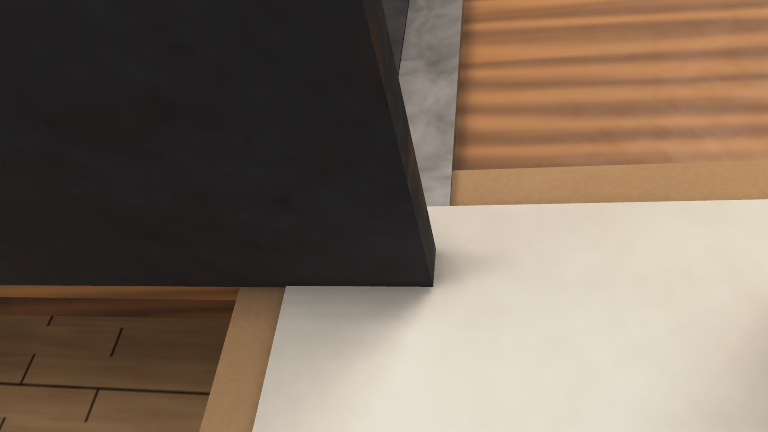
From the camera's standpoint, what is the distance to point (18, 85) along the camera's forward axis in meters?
0.393

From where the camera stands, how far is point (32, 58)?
1.220 feet

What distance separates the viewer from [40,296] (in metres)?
0.712

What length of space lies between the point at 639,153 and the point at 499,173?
14.1cm

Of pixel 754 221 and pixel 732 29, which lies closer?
pixel 754 221

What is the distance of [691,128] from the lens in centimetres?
62.0

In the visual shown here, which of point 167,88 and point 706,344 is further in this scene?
point 706,344

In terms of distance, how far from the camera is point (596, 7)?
29.76 inches

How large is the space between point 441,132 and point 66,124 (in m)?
0.367

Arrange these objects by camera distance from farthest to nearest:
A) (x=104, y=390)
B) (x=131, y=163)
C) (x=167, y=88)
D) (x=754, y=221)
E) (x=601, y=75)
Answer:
(x=104, y=390) > (x=601, y=75) > (x=754, y=221) > (x=131, y=163) > (x=167, y=88)

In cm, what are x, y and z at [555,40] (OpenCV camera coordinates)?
(20.6, -21.1, 73.5)

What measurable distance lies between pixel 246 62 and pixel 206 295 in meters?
0.369

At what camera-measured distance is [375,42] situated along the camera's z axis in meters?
0.340

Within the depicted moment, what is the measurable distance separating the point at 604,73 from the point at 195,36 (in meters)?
0.497

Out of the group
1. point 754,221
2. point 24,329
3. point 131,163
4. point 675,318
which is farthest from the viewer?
point 24,329

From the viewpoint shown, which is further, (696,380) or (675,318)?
(675,318)

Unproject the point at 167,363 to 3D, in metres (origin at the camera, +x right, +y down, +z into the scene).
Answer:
(-0.522, 0.356, 1.474)

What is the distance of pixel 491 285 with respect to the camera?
537 millimetres

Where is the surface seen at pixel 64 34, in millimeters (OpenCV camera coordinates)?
(-185, -105, 353)

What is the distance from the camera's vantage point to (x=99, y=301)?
2.554 feet

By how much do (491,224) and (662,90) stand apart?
0.258 metres

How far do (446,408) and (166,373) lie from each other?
3.781ft

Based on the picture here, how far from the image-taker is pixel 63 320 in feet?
5.279
